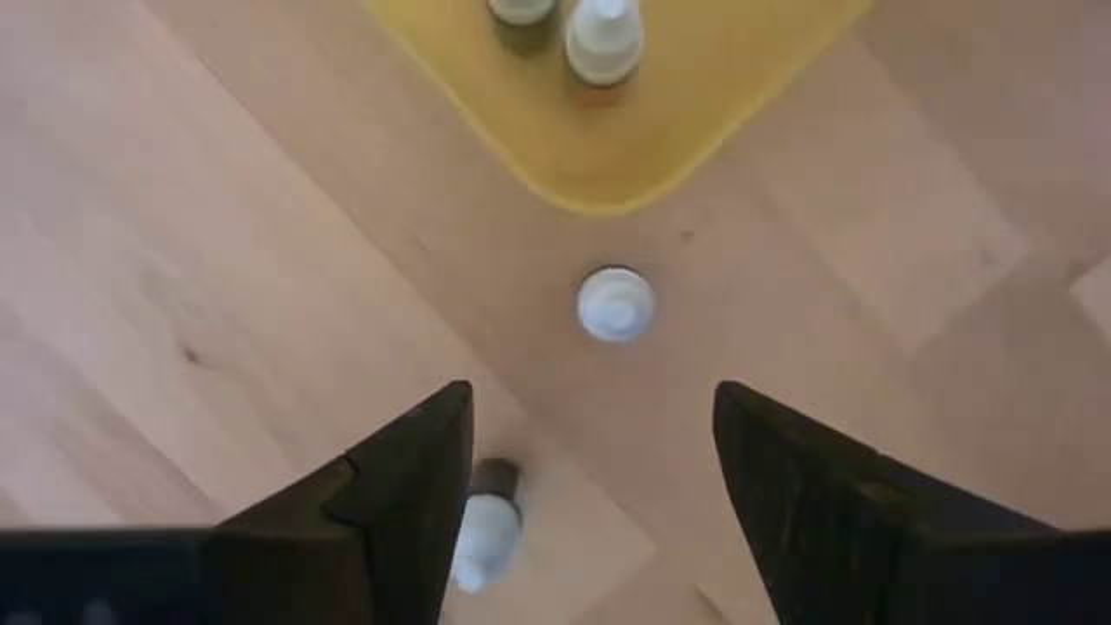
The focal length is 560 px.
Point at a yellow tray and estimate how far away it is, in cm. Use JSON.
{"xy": [696, 105], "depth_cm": 15.8}
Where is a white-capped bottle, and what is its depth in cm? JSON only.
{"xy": [611, 304], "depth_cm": 12.0}
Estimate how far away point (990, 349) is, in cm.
16.5
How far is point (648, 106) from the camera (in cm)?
15.8
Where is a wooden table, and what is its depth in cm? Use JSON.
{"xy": [207, 261], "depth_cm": 16.6}
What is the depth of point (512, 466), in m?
0.171
